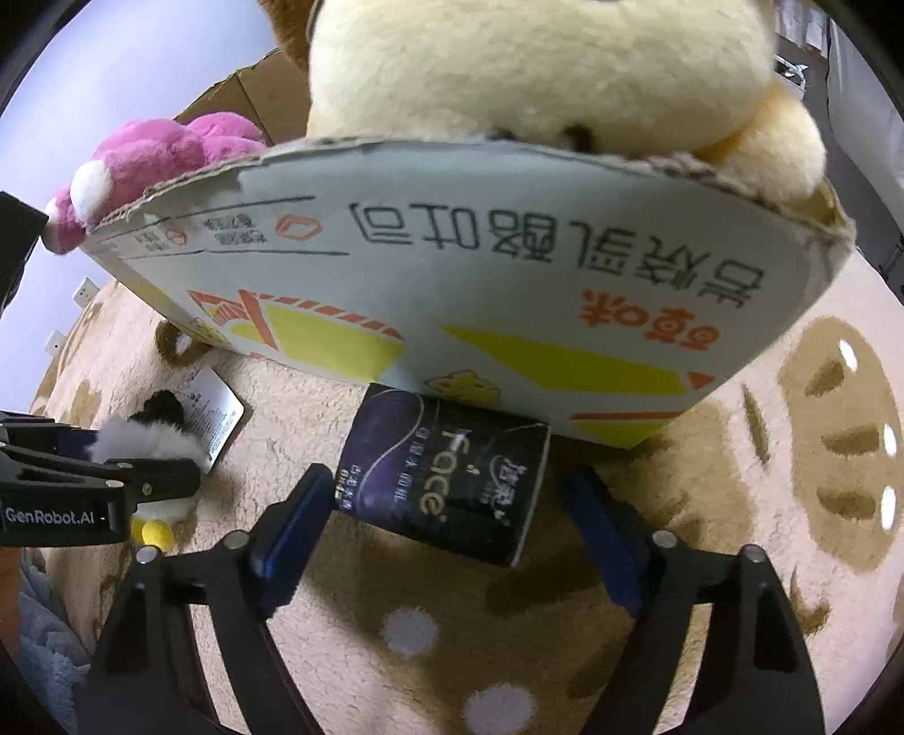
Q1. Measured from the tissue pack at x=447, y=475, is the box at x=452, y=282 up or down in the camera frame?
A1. up

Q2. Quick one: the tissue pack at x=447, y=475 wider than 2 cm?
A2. yep

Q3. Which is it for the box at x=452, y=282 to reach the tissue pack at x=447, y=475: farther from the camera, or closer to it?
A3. farther

